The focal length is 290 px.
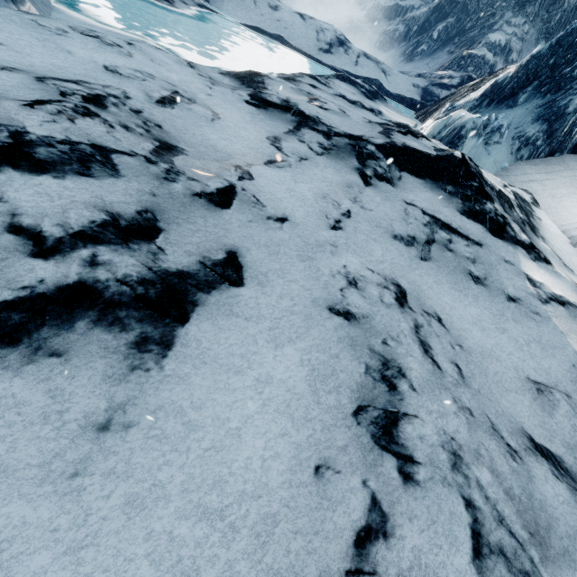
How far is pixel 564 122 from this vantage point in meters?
15.1

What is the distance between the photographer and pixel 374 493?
7.73 feet

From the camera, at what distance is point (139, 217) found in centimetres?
330

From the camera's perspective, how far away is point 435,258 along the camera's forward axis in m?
5.99

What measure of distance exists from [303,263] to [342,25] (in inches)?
3037

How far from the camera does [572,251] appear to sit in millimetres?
10828

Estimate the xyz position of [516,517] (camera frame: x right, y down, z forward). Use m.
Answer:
(1.98, 1.99, 2.51)

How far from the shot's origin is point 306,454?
2.46 m

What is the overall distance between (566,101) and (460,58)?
34702 millimetres

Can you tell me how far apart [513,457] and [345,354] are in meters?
1.98

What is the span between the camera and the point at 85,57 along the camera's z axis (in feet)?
20.4

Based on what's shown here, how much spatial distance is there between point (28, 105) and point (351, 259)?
469 cm

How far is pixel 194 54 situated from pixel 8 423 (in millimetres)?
16155

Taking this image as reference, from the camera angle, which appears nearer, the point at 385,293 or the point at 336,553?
the point at 336,553

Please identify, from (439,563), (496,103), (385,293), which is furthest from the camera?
(496,103)

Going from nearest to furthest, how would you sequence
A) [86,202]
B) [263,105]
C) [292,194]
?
1. [86,202]
2. [292,194]
3. [263,105]

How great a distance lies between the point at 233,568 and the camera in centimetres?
183

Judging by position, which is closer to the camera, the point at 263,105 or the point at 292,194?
the point at 292,194

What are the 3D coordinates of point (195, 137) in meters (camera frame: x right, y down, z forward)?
(-1.79, -2.90, 5.54)

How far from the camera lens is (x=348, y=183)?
6.78 meters

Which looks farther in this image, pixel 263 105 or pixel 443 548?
pixel 263 105

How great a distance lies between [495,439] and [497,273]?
454 cm

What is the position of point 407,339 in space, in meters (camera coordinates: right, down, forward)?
(1.54, 0.66, 3.74)
